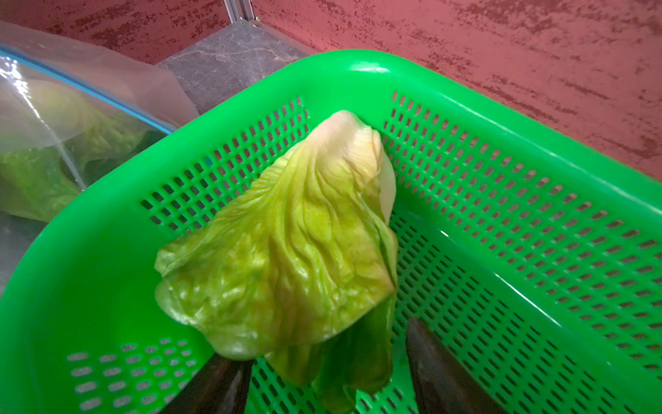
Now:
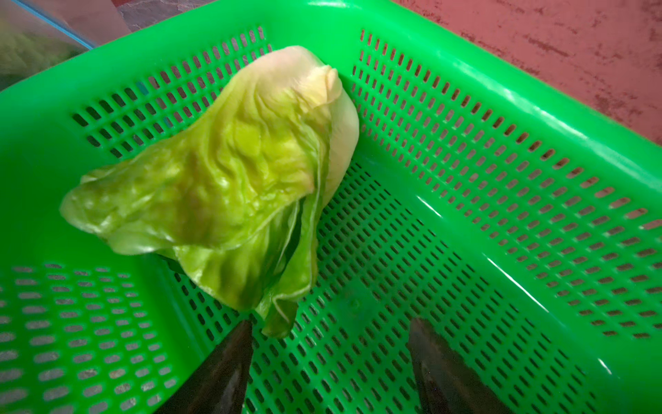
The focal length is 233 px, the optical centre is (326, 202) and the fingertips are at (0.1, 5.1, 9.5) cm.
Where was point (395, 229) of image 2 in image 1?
[437, 278]
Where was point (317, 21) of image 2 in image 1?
[351, 84]
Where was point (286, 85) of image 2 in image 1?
[338, 156]
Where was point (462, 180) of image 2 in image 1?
[494, 224]
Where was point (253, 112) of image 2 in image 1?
[316, 189]
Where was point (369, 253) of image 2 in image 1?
[414, 306]
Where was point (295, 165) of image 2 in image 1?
[367, 255]
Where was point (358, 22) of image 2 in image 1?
[390, 85]
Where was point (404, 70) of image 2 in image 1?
[434, 126]
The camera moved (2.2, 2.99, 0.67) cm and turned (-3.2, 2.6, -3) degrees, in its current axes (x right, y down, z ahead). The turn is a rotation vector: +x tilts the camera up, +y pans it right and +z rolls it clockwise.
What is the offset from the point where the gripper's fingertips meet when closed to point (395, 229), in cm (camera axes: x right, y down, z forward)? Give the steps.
Match in image 1: (437, 278)
Lens distortion: small, but non-square pixels can throw off triangulation
Depth ≈ 18.8 cm
Right of the camera ≈ 5.5 cm
Down from the camera ≈ 2.0 cm
Offset = (right, down, depth) − fingertips = (5.5, 2.0, 18.8) − (0.1, 5.1, 9.5) = (5.4, -3.1, 9.3) cm
Would closing now pinch that exact spot? no
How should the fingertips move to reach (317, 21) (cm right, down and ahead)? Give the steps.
Match in image 1: (351, 84)
Lens distortion: small
Corrected for the turn = (351, 84) rotated by (3.2, -2.6, 3) degrees = (348, 69)
Shift in y = 69 − 21 = 48 px
Pixels from centre = 69 − 202 = -133 px
Depth = (focal length × move down − pixels from centre × move ahead) / shift = (233 × 2.99 − (-133) × 0.67) / 48 = (696.67 − (-89.11)) / 48 = 785.78 / 48 = 16.4 cm
Right of the camera ≈ -0.7 cm
Down from the camera ≈ -11.9 cm
Offset = (right, down, depth) − fingertips = (-0.7, -11.9, 16.4) − (0.1, 5.1, 9.5) = (-0.8, -17.0, 6.9) cm
Would closing now pinch that exact spot? no
